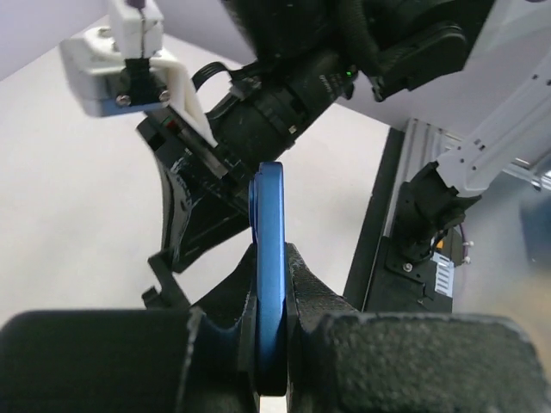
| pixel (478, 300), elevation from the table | 0.0 centimeters |
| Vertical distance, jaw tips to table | 32.7 centimeters |
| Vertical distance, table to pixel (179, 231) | 23.8 centimeters |
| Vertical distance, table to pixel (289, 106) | 31.8 centimeters |
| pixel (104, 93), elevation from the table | 35.1 centimeters |
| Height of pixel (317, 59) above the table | 34.1 centimeters |
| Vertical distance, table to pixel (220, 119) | 30.5 centimeters |
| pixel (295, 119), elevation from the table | 31.2 centimeters |
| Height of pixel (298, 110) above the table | 31.4 centimeters |
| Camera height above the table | 45.9 centimeters |
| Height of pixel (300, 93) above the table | 32.6 centimeters |
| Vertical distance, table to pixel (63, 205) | 0.0 centimeters |
